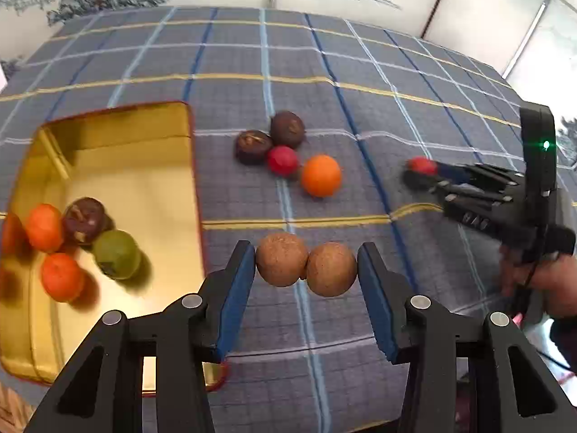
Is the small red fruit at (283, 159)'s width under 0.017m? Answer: Nope.
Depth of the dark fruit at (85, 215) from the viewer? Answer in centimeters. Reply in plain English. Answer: From the lens, the dark fruit at (85, 215) is about 16.9cm away.
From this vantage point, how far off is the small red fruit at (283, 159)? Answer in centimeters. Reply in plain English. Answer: From where the picture was taken, the small red fruit at (283, 159) is about 25.2cm away.
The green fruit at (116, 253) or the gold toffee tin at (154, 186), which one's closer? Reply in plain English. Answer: Of the gold toffee tin at (154, 186) and the green fruit at (116, 253), the one in front from the camera's view is the green fruit.
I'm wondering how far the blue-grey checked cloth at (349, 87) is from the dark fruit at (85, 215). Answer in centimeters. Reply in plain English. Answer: The actual distance between the dark fruit at (85, 215) and the blue-grey checked cloth at (349, 87) is close to 37.2cm.
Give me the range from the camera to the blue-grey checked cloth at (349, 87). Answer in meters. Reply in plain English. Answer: Relative to the camera, the blue-grey checked cloth at (349, 87) sits at a depth of 0.400m.
